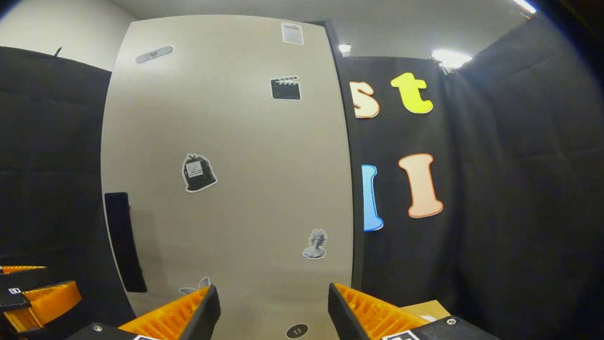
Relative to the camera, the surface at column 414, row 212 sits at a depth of 29.7 inches.
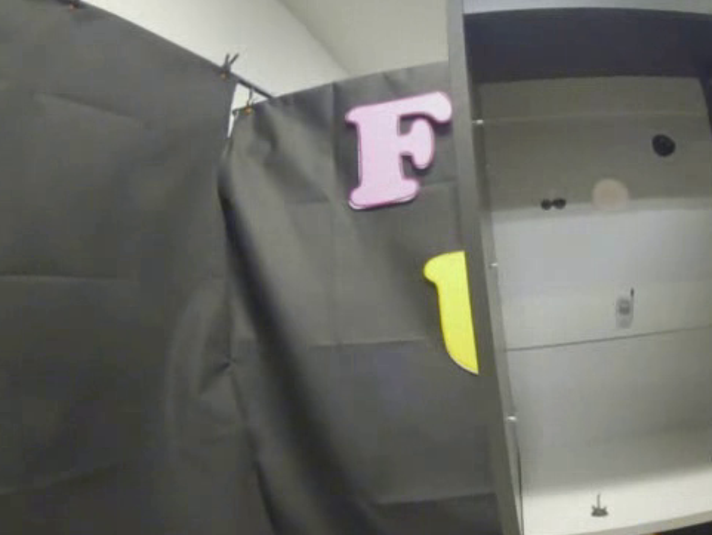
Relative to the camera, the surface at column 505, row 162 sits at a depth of 26.8 inches.
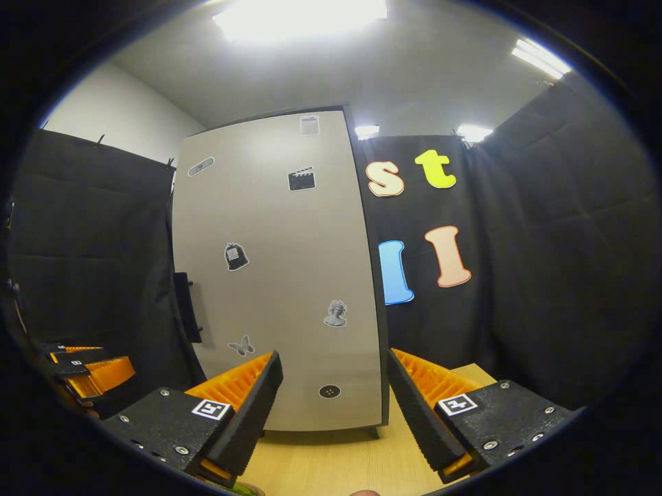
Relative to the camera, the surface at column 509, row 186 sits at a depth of 25.5 inches.
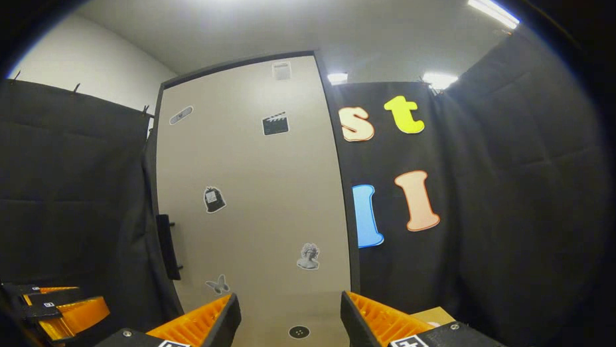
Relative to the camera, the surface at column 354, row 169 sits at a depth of 37.1 inches.
